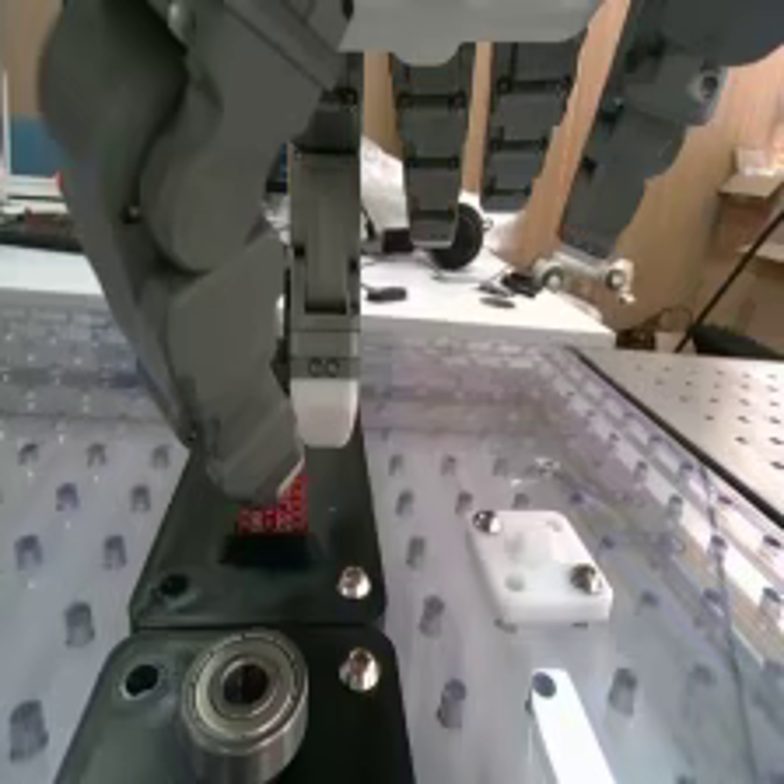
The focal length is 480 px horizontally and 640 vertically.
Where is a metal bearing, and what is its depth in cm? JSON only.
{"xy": [243, 708], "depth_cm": 8.9}
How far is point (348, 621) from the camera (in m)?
0.129
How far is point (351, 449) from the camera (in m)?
0.200
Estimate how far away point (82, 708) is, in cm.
11.2
